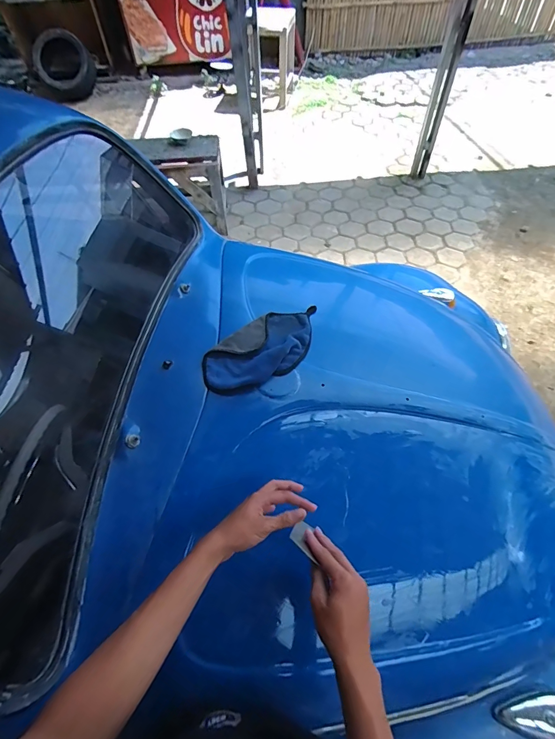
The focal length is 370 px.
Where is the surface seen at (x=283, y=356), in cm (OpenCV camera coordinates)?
(1.2, -2.7, 75.5)

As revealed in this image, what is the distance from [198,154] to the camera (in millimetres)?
2114

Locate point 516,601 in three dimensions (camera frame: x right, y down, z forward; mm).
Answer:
(417, 404, 640)

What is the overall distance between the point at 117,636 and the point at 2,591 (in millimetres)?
396

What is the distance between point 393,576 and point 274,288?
723 millimetres

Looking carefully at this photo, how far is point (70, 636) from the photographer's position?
507 millimetres

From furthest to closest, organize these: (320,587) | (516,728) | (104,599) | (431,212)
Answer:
(431,212), (516,728), (104,599), (320,587)

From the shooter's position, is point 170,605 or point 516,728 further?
point 516,728

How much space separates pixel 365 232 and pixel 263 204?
0.751 m

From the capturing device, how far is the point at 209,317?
0.838 m

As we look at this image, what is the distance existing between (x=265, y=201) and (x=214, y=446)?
2.368 m

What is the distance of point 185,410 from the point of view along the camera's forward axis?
2.306 ft

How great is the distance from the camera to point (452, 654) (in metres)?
0.591

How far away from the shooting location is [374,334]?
2.928 ft

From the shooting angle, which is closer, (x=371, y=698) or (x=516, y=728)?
(x=371, y=698)

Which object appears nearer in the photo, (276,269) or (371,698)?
(371,698)

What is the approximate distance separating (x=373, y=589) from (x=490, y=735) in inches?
12.21

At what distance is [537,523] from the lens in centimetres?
72.5

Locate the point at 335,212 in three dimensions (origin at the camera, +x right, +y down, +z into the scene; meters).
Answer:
(0.409, -1.099, 2.578)

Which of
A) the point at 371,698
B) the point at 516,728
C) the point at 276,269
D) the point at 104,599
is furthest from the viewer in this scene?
the point at 276,269

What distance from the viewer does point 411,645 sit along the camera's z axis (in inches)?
22.75

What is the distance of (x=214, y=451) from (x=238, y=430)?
0.058m

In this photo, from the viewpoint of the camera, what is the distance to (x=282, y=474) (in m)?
0.660
